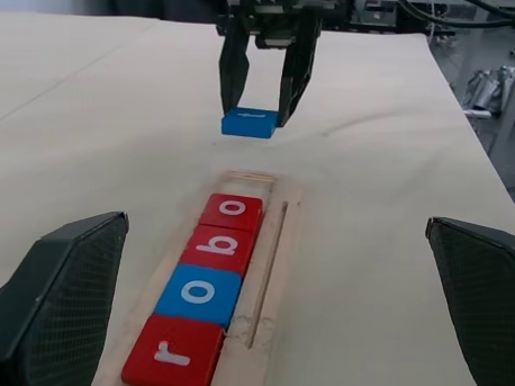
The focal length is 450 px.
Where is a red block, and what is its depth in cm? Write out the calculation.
Position in the image: (173, 357)
Edges: (134, 346), (214, 364)
Span in pixels = √((214 - 134)² + (364 - 346)²) = 82 px
Real span ≈ 3.2 cm
Distance from the camera = focal length · real span / span in pixels = 450 · 3.2 / 82 = 17.6 cm
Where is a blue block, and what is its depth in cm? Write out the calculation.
Position in the image: (198, 293)
Edges: (166, 287), (235, 301)
Span in pixels = √((235 - 166)² + (301 - 287)²) = 70 px
Real span ≈ 3.2 cm
Distance from the camera = focal length · real span / span in pixels = 450 · 3.2 / 70 = 20.6 cm
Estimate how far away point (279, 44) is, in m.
0.31
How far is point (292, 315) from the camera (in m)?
0.20
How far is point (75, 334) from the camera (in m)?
0.07
